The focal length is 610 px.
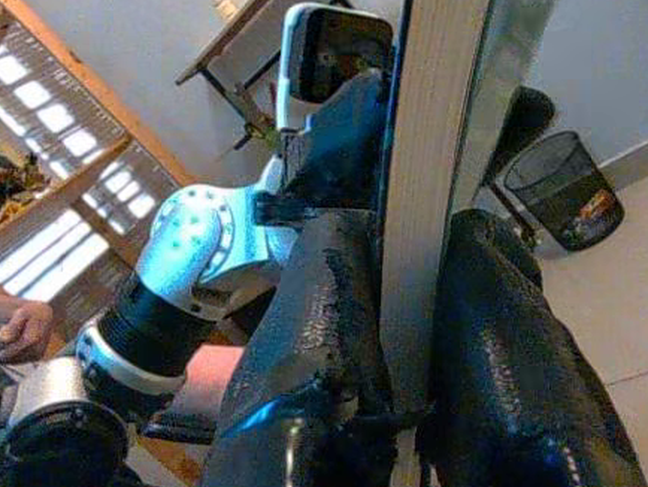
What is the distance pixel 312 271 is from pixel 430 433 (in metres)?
0.024

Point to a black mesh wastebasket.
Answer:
(560, 187)

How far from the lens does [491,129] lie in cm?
7.2

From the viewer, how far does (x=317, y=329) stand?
65 millimetres

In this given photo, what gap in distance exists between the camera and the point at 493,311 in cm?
6.9

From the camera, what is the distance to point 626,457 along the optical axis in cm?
6.0

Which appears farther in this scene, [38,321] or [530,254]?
[38,321]

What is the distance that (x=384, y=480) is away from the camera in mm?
64

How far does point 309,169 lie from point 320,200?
20 mm

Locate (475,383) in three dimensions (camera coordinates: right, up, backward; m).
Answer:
(0.016, -0.015, -0.066)

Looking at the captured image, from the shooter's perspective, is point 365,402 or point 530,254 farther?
point 530,254

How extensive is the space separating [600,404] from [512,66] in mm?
40

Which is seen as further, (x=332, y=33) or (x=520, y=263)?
(x=332, y=33)

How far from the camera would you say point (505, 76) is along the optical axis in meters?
0.071

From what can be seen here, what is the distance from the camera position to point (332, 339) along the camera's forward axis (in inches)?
2.53

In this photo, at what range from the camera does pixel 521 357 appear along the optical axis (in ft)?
0.211

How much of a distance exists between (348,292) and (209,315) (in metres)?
0.265

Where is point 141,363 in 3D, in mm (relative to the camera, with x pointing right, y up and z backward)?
(-97, -63, -330)
